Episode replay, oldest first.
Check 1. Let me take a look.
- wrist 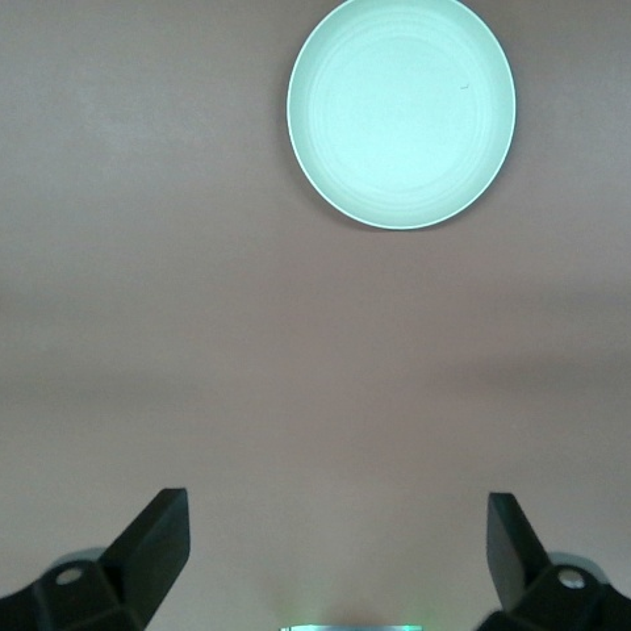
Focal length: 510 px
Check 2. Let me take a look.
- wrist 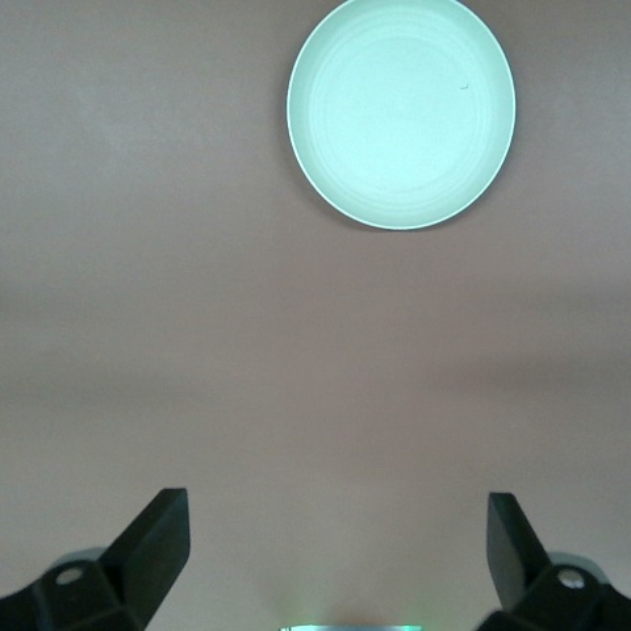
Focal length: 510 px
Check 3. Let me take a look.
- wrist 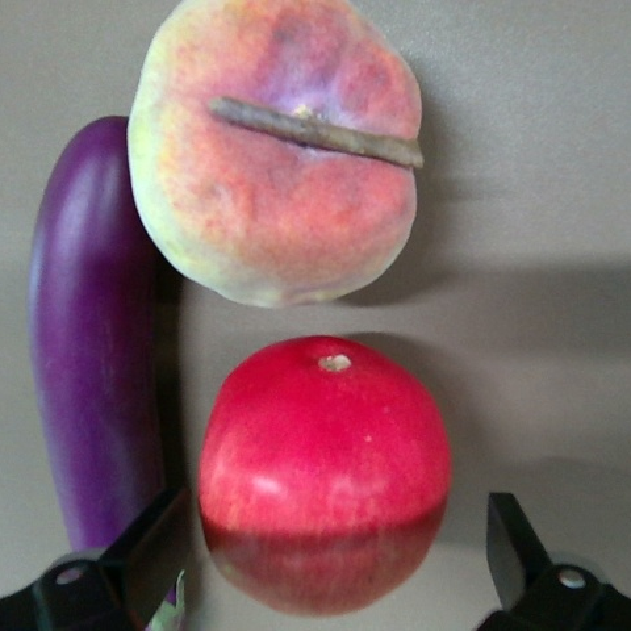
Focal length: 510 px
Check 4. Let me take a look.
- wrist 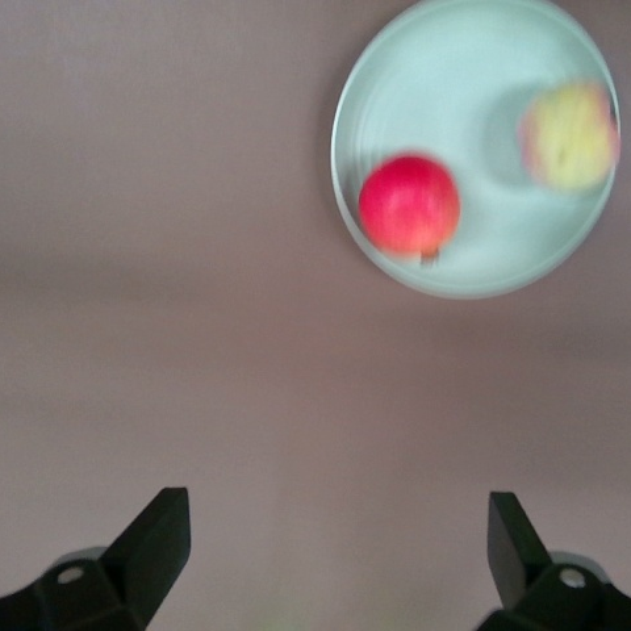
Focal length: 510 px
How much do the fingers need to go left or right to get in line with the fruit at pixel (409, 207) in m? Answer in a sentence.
In the left-right direction, the fruit at pixel (409, 207) is displaced from the claw by 0.036 m to the right.

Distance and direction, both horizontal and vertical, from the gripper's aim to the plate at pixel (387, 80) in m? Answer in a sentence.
Aiming the tool tip at the plate at pixel (387, 80) without moving forward requires 0.021 m to the right and 0.215 m up.

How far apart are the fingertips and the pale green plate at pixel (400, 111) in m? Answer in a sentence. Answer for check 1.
The separation between the fingertips and the pale green plate at pixel (400, 111) measures 0.445 m.

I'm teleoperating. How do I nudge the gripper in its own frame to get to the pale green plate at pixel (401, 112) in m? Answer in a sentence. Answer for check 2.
Relative to the jaws and in their own frame, the pale green plate at pixel (401, 112) is 0.040 m to the right, 0.226 m up and 0.381 m forward.

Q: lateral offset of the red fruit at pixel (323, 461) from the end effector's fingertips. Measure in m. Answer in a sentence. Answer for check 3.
Taken left-right from the claw, the red fruit at pixel (323, 461) is located 0.002 m to the left.

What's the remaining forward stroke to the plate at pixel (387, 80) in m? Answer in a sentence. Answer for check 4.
The axial distance from the jaws to the plate at pixel (387, 80) is 0.254 m.

